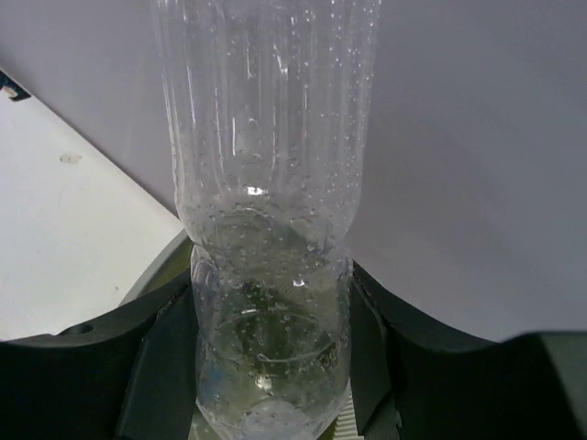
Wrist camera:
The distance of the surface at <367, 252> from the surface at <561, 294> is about 23.1 centimeters.
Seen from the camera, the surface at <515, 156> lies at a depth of 35.0 centimeters.
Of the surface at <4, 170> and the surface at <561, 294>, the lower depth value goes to the surface at <561, 294>.
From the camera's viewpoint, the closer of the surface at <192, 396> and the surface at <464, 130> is the surface at <192, 396>.
